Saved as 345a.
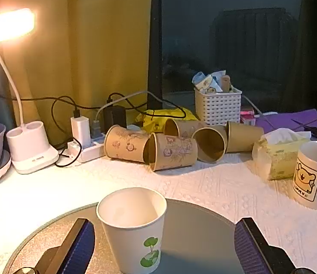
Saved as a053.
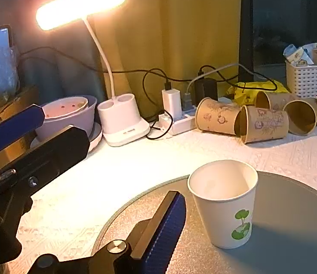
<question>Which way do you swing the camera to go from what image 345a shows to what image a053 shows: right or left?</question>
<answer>Left</answer>
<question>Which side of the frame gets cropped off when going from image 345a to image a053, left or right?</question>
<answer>Right</answer>
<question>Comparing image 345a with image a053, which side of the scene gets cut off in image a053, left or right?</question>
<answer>Right</answer>
